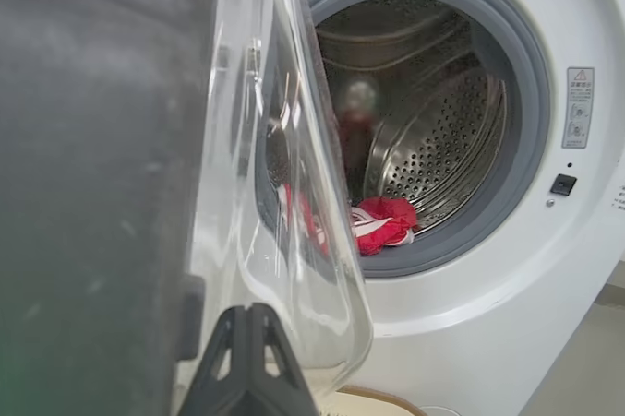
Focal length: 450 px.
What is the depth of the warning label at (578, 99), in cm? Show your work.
Physical size ≈ 7.4 cm
Edge pixels: (576, 147), (581, 67)
Size in the image = √((581 - 576)² + (147 - 67)²) = 80 px
Depth = focal length × physical size / size in the image = 450 × 7.4 / 80 = 41.6 cm
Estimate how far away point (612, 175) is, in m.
0.432
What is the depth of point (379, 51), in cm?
66.2
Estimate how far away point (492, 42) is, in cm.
42.6
